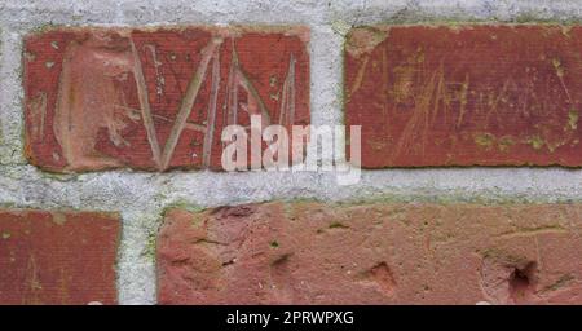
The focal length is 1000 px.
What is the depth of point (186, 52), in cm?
38.2
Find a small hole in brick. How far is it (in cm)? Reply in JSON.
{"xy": [523, 283], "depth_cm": 39.4}
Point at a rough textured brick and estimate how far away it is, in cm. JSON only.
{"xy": [155, 92], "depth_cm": 38.2}
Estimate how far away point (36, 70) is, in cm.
38.1
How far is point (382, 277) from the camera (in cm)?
39.0
